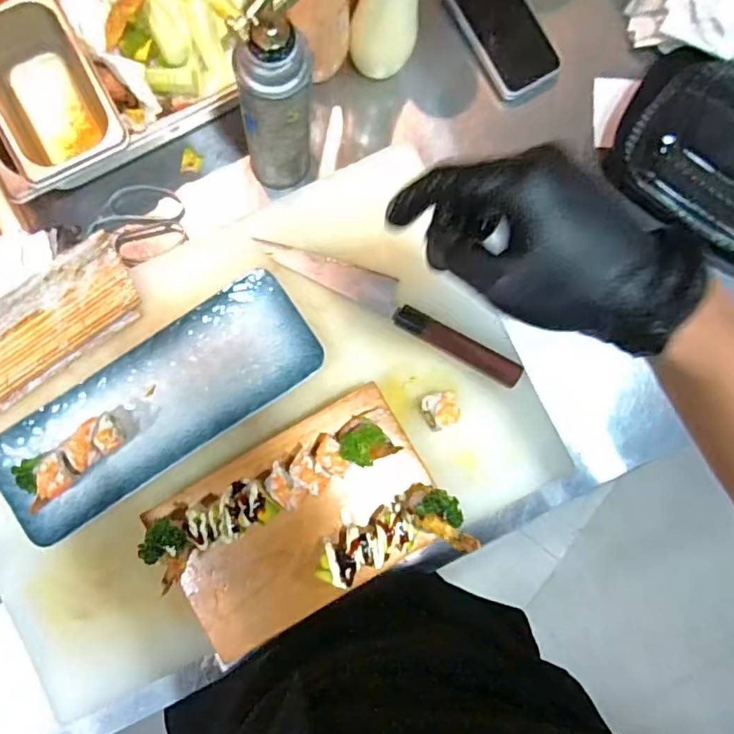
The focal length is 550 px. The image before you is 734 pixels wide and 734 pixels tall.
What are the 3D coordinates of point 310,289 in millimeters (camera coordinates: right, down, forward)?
(-62, -78, 580)

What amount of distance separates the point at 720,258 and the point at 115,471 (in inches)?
27.29

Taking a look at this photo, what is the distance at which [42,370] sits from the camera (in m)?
0.528

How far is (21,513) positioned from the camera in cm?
49.2

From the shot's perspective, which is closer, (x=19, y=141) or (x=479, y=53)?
(x=19, y=141)

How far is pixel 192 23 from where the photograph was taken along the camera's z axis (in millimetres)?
571

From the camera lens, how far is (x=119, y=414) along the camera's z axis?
527mm

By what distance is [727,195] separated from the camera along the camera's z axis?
24.86 inches

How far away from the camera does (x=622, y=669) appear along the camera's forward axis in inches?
54.25

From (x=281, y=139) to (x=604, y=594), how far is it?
1.344 meters

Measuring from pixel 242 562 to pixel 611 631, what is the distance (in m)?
1.239

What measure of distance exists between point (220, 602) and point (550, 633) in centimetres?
118.1

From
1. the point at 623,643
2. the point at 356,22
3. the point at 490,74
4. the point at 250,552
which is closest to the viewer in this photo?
the point at 250,552

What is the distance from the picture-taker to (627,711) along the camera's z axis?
1.362 m

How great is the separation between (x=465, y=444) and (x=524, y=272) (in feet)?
1.083

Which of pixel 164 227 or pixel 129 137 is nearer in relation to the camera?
pixel 129 137

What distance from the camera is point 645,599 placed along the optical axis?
1.364 meters

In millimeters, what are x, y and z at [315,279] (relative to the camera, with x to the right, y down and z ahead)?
(-57, -89, 583)

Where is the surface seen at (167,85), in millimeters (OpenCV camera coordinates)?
(-205, -281, 567)

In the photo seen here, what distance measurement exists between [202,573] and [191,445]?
0.412 feet

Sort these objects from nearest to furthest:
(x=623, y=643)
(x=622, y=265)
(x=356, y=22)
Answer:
(x=622, y=265) → (x=356, y=22) → (x=623, y=643)

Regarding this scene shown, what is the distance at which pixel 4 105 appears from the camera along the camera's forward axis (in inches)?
20.81

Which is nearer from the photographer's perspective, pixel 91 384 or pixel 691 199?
pixel 91 384
